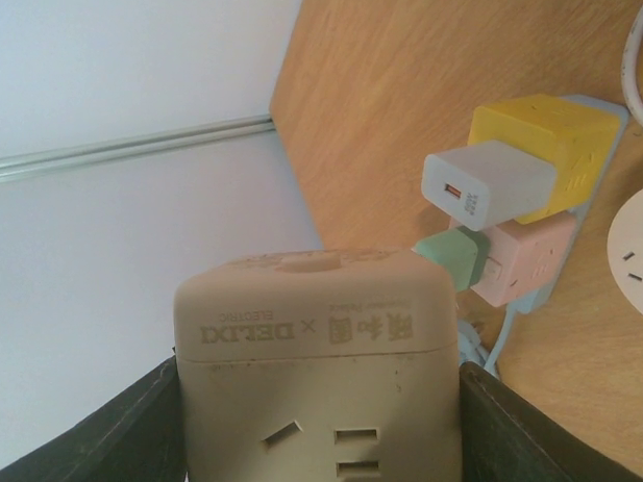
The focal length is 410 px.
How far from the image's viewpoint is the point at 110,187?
0.728m

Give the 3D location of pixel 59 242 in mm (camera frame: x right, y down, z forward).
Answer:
(-436, 2, 676)

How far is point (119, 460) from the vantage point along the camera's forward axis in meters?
0.061

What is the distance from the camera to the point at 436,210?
44.9cm

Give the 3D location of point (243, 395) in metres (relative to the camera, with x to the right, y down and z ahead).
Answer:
(-0.014, 0.028, 0.076)

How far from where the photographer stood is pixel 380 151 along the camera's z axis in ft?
1.671

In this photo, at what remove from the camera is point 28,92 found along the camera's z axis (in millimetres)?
546

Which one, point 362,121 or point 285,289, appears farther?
point 362,121

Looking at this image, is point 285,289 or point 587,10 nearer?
point 285,289

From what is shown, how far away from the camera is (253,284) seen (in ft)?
0.252

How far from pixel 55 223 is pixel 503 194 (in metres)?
0.720

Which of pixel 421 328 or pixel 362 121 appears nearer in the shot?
pixel 421 328

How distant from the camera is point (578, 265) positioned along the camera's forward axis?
0.315 meters

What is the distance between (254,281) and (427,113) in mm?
385

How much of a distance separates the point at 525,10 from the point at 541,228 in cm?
16.3

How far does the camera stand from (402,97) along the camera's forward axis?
444mm

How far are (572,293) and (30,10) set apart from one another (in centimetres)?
61.0
